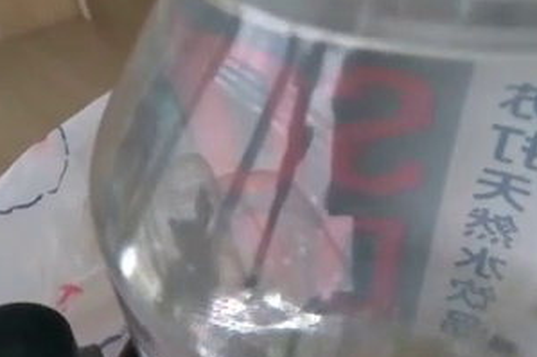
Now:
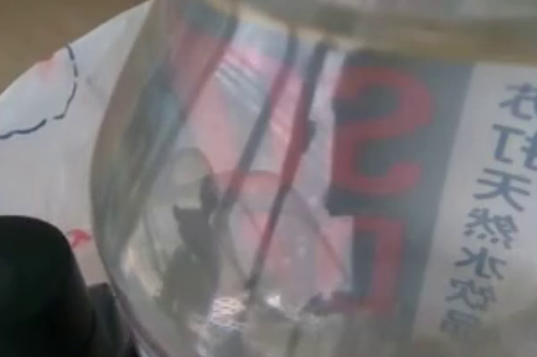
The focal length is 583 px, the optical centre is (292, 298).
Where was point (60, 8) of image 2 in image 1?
[45, 57]
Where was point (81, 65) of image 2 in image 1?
[71, 143]
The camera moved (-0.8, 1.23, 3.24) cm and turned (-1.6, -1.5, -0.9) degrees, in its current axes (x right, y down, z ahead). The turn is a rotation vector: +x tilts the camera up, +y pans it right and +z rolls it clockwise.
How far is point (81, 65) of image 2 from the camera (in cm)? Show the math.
In image 1: (71, 143)
Lens distortion: small
Corrected for the turn = (71, 143) rotated by (1.6, 1.5, 0.9) degrees = (89, 124)
Shift in y = 124 − 65 = 59 px
Pixels from centre = 124 − 298 = -174 px
Depth = (focal length × move down − pixels from centre × move ahead) / shift = (583 × 1.23 − (-174) × 3.24) / 59 = (717.09 − (-563.76)) / 59 = 1280.85 / 59 = 21.7 cm
